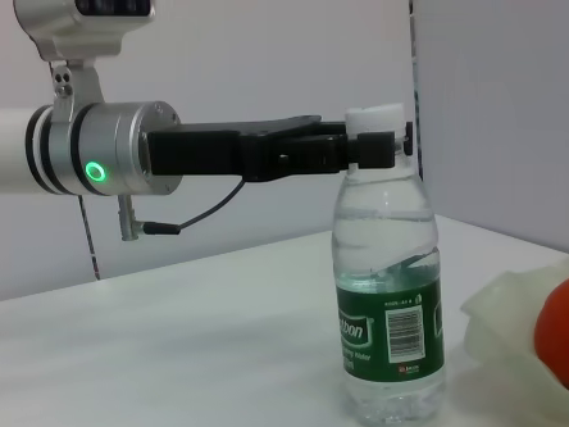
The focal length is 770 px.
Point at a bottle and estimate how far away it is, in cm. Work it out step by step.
Pixel: (383, 242)
Opposite edges: (334, 271), (440, 263)
Size in pixels = sqrt((440 - 334)^2 + (271 - 263)^2) = 106 px
True size ≈ 5.9 cm
Depth = focal length * true size / size in pixels = 770 * 5.9 / 106 = 42.9 cm
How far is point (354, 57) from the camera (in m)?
0.87
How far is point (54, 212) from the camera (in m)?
0.83
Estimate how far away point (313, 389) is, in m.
0.53
